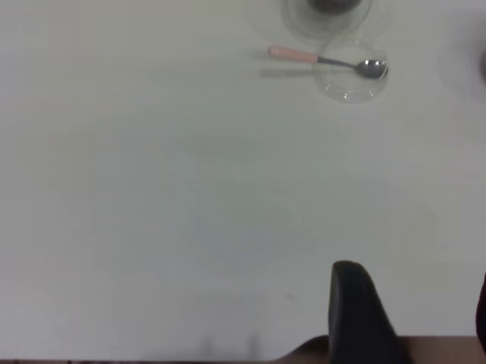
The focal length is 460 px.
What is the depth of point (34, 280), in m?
0.47
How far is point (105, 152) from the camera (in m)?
0.52
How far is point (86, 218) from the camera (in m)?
0.49
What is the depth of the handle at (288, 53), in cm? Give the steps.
True size ~ 6.2 cm
Edges: (268, 49), (317, 60)
Apparent size = sqrt((317 - 268)**2 + (60 - 49)**2) = 50 px
Distance from the camera = focal length * true size / apparent size = 460 * 6.2 / 50 = 57.0 cm
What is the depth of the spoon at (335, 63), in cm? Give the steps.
True size ~ 14.4 cm
Edges: (268, 54), (387, 71)
Apparent size = sqrt((387 - 268)**2 + (71 - 54)**2) = 120 px
Distance from the camera = focal length * true size / apparent size = 460 * 14.4 / 120 = 55.2 cm
